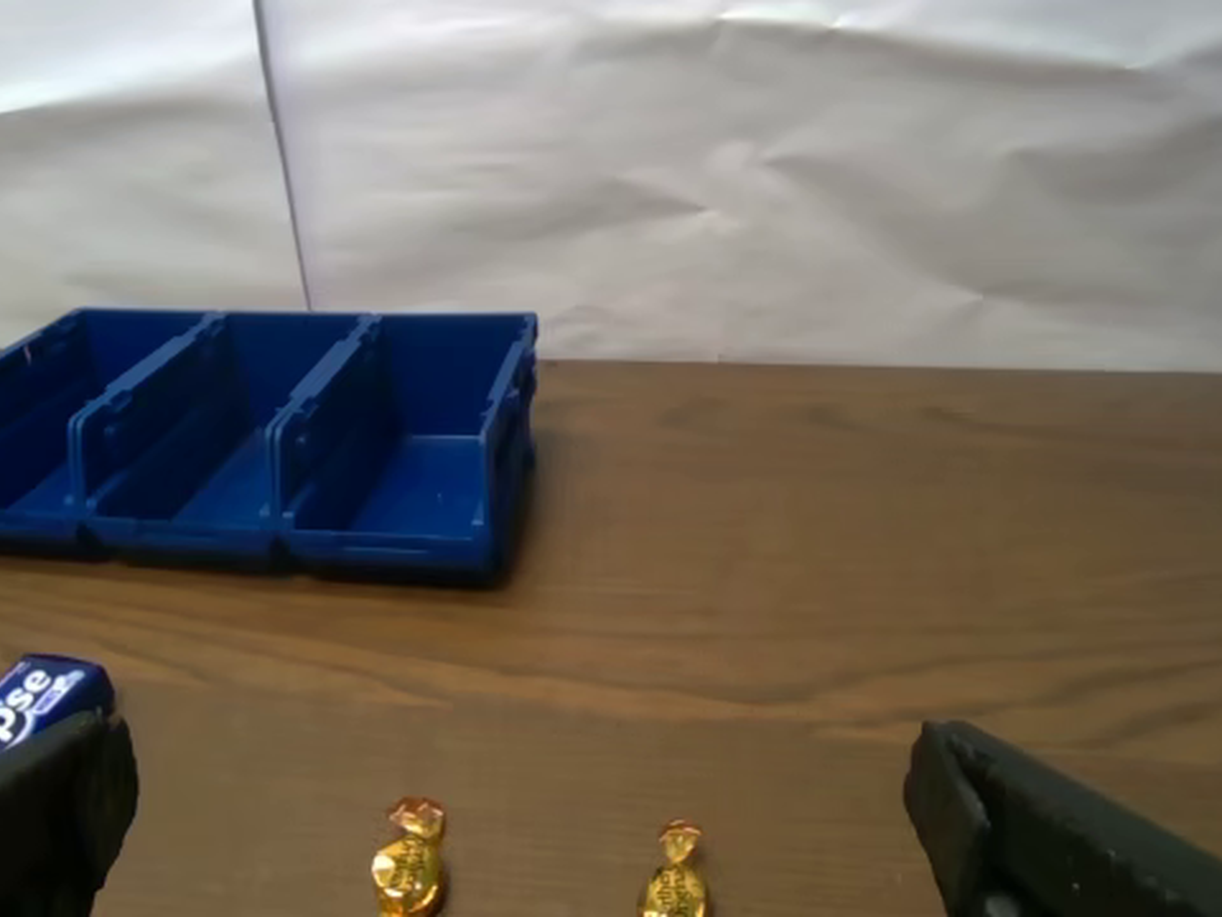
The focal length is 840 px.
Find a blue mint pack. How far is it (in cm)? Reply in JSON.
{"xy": [57, 686], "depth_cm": 31.5}
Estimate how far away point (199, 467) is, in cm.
47.4
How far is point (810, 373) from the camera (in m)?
0.577
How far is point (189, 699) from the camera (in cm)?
33.9
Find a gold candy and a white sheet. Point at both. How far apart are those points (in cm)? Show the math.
Gold candy: pixel (408, 867), depth ≈ 26.0 cm
White sheet: pixel (1, 156), depth ≈ 60.4 cm
Difference in the image plane ≈ 49.5 cm
Depth difference = 60.4 − 26.0 = 34.4 cm
Straight-line distance = √(difference in the image plane² + depth difference²) = √(49.5² + 34.4²) = 60.3 cm
